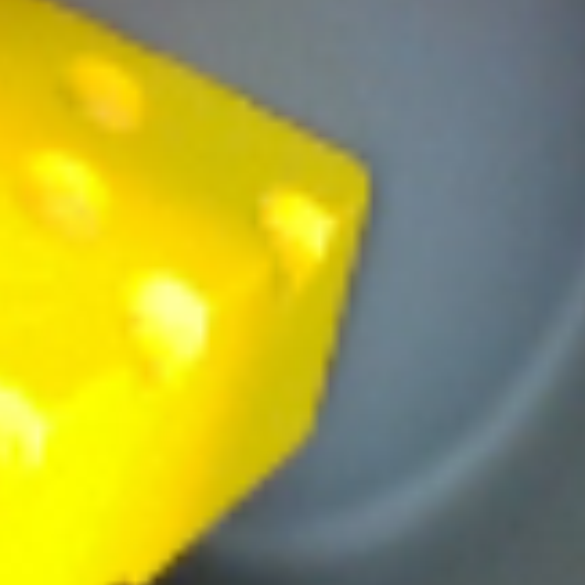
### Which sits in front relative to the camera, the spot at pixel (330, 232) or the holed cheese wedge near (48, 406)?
The holed cheese wedge near (48, 406).

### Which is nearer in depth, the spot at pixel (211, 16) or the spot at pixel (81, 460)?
The spot at pixel (81, 460).

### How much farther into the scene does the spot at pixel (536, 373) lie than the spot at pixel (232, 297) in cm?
2.7 cm.

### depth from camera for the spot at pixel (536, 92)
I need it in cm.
16.4 cm.

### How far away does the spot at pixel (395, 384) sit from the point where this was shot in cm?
17.6 cm.

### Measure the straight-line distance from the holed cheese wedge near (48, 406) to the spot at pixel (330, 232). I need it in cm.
4.0 cm.

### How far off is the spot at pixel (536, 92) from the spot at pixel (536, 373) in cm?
2.8 cm.

